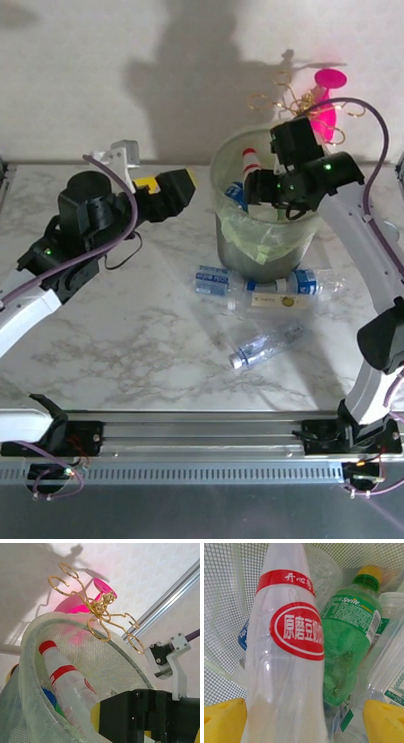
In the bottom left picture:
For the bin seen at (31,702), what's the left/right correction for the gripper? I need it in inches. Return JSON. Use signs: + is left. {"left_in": 2.4}
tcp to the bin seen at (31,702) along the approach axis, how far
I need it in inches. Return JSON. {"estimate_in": 4.9}
